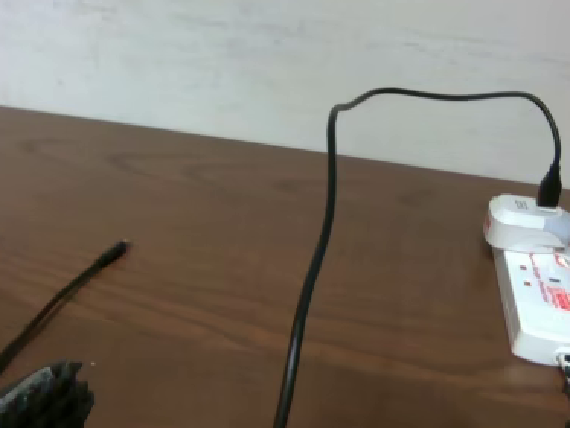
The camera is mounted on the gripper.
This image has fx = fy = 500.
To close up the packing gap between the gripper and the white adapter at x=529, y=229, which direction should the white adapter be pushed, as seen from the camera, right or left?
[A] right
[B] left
[B] left
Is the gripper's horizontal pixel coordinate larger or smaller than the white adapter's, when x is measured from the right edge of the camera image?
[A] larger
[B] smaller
[A] larger
